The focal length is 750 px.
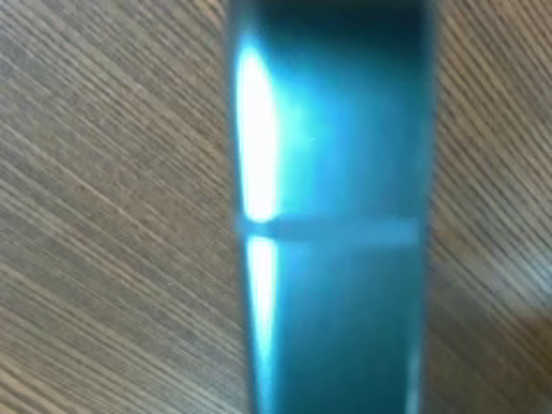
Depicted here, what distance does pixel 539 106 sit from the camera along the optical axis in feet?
0.70

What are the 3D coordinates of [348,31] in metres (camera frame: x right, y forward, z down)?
(0.004, 0.043, -0.010)

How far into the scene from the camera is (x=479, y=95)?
8.25 inches

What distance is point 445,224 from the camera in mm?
226

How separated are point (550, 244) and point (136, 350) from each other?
0.14m

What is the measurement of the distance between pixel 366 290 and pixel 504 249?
0.20 m

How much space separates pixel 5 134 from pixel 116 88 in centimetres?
3.2

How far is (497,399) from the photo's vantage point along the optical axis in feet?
0.85

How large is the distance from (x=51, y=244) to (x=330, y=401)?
18.4cm

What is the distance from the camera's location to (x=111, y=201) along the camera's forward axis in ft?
0.71

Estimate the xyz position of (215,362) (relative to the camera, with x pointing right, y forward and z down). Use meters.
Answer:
(-0.019, 0.243, 0.051)

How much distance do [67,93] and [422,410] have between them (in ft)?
0.52

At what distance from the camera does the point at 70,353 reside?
238 millimetres

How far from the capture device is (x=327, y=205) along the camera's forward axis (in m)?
0.04

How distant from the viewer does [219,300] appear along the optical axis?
0.23m

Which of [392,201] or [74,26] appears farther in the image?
[74,26]

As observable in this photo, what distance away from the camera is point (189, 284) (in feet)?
0.75

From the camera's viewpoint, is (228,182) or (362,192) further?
(228,182)

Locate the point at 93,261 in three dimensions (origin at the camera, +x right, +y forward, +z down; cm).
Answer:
(-5.3, 22.4, 1.6)

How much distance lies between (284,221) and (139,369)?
0.682ft
